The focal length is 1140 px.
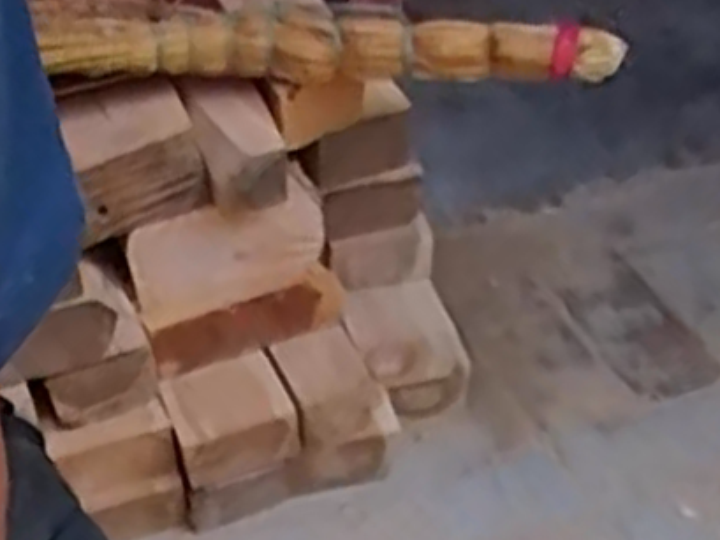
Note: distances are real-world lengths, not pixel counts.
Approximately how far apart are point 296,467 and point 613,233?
534 mm

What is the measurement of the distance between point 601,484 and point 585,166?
1.791 ft

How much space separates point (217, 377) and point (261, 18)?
325 mm

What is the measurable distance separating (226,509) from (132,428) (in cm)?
12.7

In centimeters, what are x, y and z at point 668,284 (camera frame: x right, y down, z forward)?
(35.0, 2.1, 137.0)

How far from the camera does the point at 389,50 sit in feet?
3.167

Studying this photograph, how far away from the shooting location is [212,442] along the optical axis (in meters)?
1.014

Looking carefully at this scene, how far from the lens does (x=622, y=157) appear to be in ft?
5.175

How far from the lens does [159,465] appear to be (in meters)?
1.022

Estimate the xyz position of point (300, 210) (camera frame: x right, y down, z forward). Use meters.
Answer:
(-0.055, -0.052, 1.031)

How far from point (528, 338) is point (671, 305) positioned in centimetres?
16.5

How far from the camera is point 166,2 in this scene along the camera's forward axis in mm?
971

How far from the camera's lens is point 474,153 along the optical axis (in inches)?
63.65

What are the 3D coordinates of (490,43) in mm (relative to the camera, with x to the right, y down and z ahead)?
(101, -178, 960)

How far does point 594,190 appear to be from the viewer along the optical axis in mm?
1503

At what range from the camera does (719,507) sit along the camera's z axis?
1.149 meters

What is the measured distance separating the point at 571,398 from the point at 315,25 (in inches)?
20.11

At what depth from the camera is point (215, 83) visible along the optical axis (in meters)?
1.002
